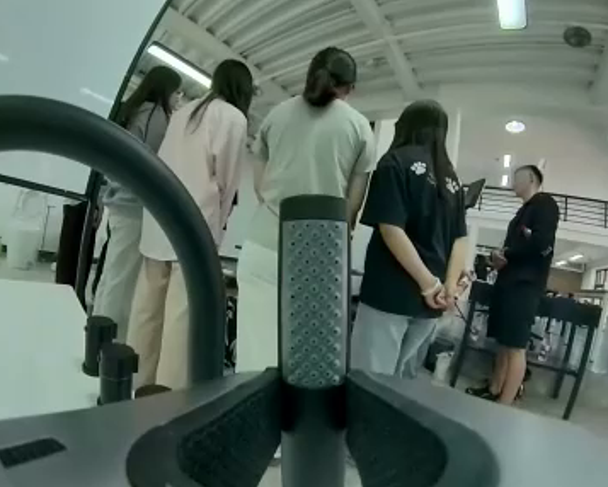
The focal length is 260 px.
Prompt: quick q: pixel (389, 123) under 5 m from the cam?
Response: Yes.

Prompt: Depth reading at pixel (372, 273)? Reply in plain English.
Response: In camera coordinates, pixel (372, 273) has a depth of 0.81 m.

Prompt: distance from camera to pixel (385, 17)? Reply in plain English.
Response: The estimated depth of pixel (385, 17) from the camera is 1.67 m.

